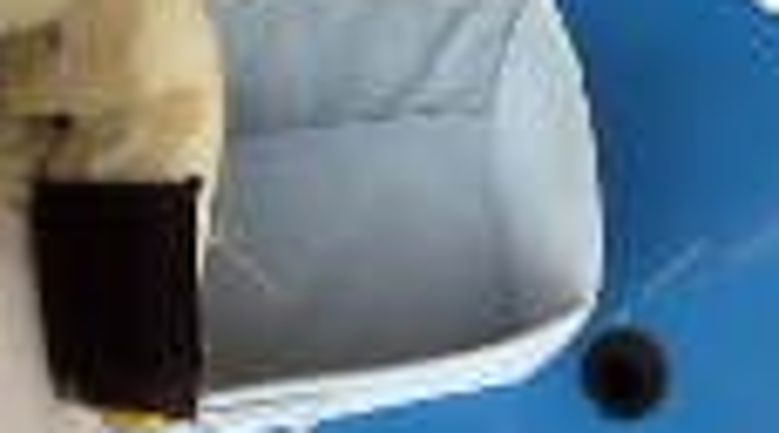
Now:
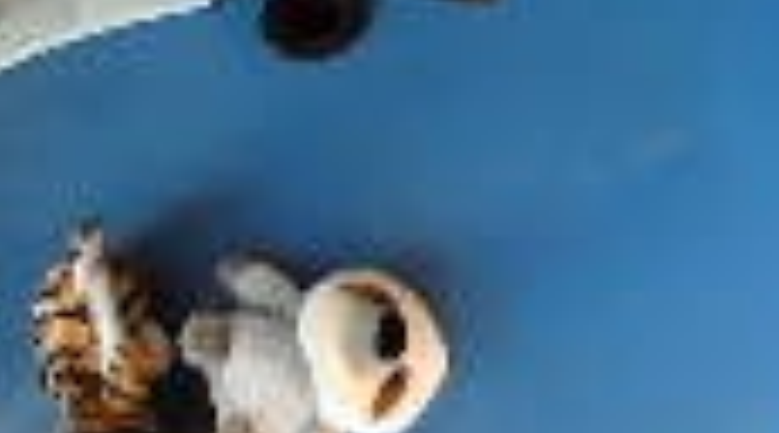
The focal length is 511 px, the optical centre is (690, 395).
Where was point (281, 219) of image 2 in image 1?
out of view
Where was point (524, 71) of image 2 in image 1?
[778, 385]
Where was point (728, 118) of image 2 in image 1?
out of view
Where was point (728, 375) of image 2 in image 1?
out of view
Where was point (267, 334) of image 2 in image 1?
out of view
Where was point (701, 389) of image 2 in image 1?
out of view
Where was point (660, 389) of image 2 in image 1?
out of view
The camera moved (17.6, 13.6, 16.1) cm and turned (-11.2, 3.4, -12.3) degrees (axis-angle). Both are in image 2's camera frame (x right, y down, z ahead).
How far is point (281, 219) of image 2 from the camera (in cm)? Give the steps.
Match in image 1: out of view, so can't triangulate
Depth by eye ≈ 24.4 cm
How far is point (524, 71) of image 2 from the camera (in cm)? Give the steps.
Match in image 1: (778, 385)
Lens distortion: too large to triangulate
Depth by eye ≈ 30.2 cm
